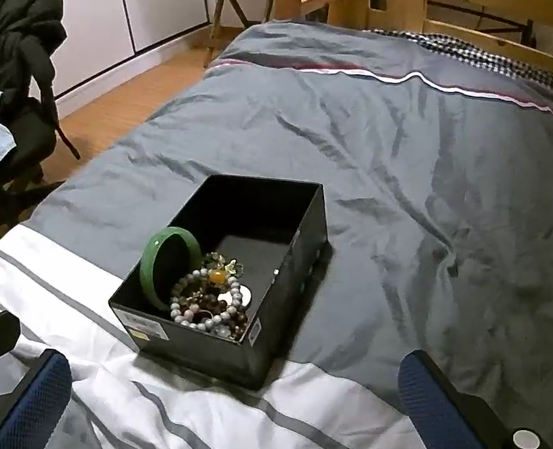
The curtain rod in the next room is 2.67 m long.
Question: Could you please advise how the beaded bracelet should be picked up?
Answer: Grip it gently by a few beads and lift slowly so the string doesn't snag or snap.

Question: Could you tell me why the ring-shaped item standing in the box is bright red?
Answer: It's green, not red.

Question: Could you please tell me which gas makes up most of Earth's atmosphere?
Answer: Nitrogen

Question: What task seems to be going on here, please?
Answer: Sorting or picking up jewellery

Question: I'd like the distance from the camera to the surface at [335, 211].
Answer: 41.8 cm

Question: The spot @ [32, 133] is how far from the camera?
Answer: 93.3 cm

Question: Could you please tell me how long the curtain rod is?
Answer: The curtain rod is 2.67 m long.

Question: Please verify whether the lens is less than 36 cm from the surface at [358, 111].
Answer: no

